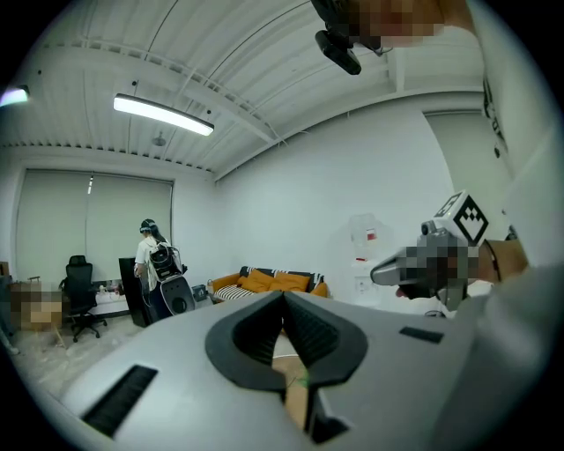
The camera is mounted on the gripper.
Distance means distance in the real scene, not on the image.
Q: Measure pixel [182, 166] to pixel [177, 148], straight line. Round it. Tell me briefly.
A: ~66 cm
Q: Which is more close to camera, pixel [226, 297] or pixel [233, 218]? Tell me briefly.
A: It's pixel [226, 297].
Q: Of the two, pixel [264, 261] and pixel [178, 119], which is closest to the camera? Tell me briefly.
A: That's pixel [178, 119].
Q: is pixel [306, 121] nearer to camera compared to pixel [182, 166]
A: Yep.
Q: Work out how far pixel [177, 148] is from the camera's viewpoint. Round it. Tell me briefly.
A: Somewhere near 195 cm.
Q: Distance between pixel [226, 297] and pixel [306, 121] please
Round it. Tell me briefly.
A: 292 cm
